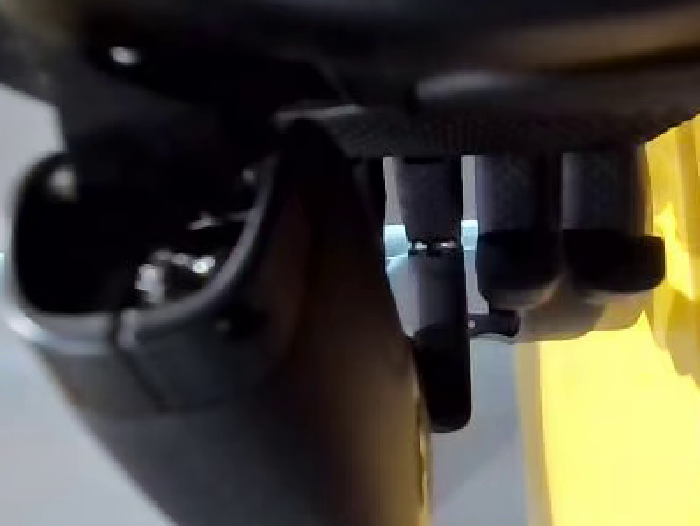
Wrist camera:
What's the camera's distance to pixel (625, 160)? Answer: About 3.9 in
From pixel (384, 352), how far is pixel (159, 467)? Answer: About 1.1 in
So how far is pixel (391, 271) from pixel (625, 160)? Answer: About 2.2 in
